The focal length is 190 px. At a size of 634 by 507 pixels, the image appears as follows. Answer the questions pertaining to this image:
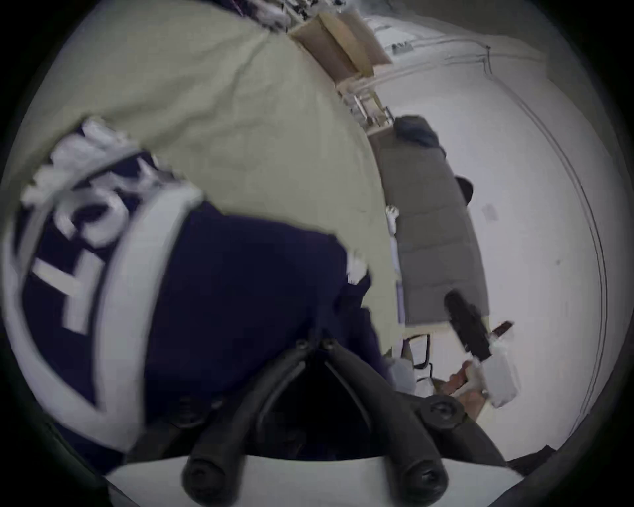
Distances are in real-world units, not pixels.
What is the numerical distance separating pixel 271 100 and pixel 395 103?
3754mm

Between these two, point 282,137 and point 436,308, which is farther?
point 436,308

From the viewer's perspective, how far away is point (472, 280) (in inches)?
23.12

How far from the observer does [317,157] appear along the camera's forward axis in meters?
0.326

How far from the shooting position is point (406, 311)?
0.709 m

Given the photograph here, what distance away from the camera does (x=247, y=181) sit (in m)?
0.179

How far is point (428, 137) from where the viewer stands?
2.477 feet

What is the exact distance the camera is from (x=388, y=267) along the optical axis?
2.024 feet

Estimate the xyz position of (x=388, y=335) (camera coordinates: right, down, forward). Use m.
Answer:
(0.211, 0.242, 0.496)

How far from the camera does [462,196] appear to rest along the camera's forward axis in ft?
2.177

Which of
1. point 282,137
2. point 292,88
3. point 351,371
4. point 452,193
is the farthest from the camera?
point 452,193

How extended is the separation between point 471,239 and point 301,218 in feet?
2.494

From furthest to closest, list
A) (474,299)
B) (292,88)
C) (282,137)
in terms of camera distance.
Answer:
(474,299) → (292,88) → (282,137)

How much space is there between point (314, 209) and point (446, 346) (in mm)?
2131

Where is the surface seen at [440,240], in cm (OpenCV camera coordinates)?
(52.4, -5.7, 69.1)

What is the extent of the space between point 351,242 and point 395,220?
0.552 meters

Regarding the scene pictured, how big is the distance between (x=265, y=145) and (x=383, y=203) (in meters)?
0.704

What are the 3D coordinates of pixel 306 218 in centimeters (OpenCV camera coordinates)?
(-1.5, -5.0, 25.8)

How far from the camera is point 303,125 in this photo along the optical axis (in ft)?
1.005

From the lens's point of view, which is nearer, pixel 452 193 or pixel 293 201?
pixel 293 201

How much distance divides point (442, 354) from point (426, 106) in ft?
11.954

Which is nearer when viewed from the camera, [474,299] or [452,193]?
[474,299]

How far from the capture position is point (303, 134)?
0.977 feet
